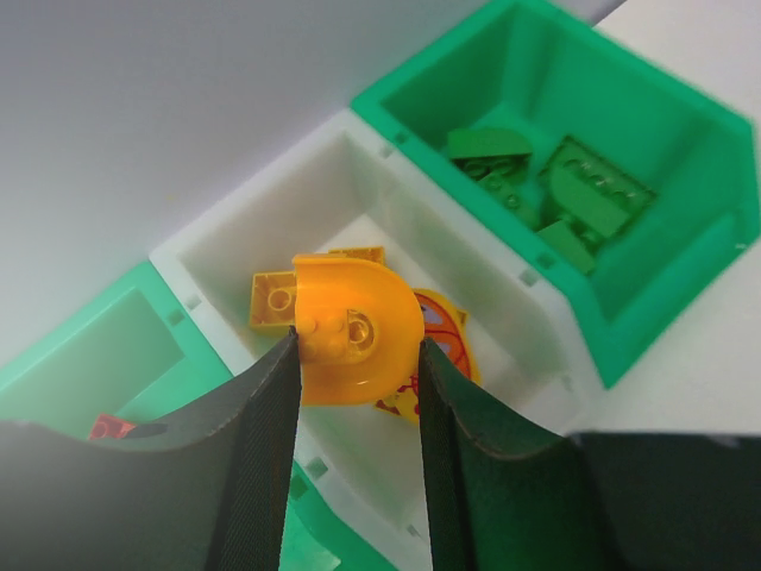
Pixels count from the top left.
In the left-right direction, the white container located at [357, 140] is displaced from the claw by 0.6 centimetres to the left.
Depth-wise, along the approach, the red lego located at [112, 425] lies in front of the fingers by 1.7 centimetres.
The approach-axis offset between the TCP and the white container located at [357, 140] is 11.6 centimetres.
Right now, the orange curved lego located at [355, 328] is 0.5 centimetres from the gripper tips.
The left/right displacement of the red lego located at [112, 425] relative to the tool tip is 13.7 centimetres to the left.
